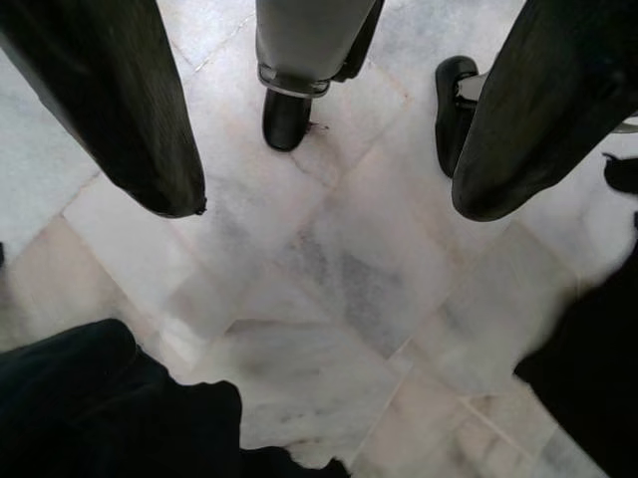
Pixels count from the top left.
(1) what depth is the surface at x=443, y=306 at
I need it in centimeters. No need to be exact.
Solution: It's about 65 cm away.
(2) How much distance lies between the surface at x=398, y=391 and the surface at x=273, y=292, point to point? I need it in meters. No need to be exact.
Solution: About 0.27 m.
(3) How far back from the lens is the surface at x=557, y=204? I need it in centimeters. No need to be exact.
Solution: 66 cm from the camera.
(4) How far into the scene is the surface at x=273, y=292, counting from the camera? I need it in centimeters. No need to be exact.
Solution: Its depth is about 62 cm.
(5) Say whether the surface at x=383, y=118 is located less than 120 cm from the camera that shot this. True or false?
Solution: true
